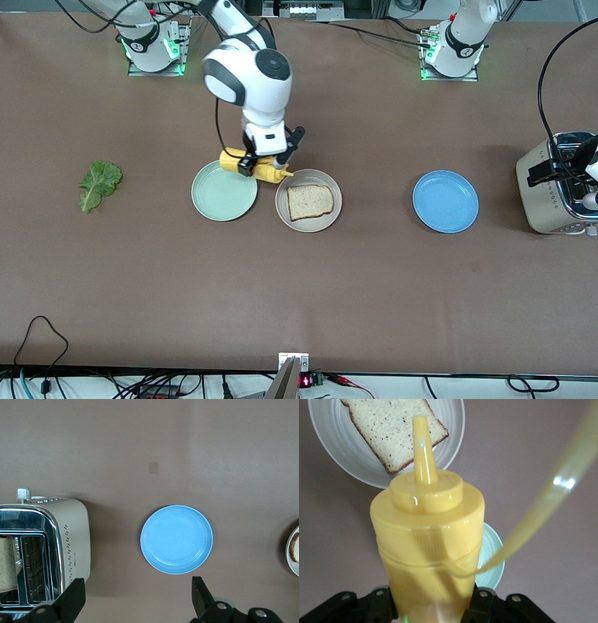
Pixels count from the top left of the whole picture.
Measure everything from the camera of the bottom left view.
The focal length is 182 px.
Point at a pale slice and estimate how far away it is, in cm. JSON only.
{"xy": [7, 562], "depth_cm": 33.4}
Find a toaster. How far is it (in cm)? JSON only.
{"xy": [70, 538], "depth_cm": 37.3}
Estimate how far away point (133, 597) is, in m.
0.55
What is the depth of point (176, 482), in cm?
49.0
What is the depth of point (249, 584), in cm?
54.6
